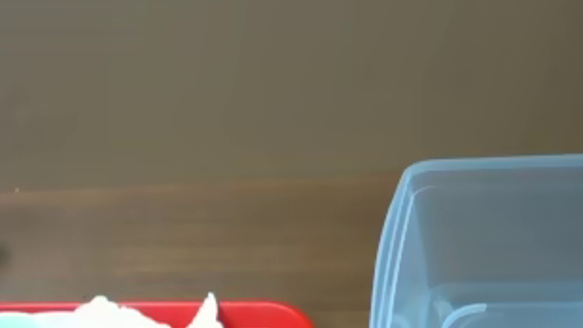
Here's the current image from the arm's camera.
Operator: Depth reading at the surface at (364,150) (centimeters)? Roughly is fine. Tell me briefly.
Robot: The depth is 62 cm.
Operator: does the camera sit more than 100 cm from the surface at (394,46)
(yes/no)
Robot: No
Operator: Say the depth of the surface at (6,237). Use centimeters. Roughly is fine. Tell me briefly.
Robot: The camera is 63 cm from the surface at (6,237).
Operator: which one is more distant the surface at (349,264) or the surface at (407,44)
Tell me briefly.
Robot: The surface at (407,44), it's more distant.
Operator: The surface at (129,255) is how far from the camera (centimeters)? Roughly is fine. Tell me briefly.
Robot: Estimated at 55 cm.
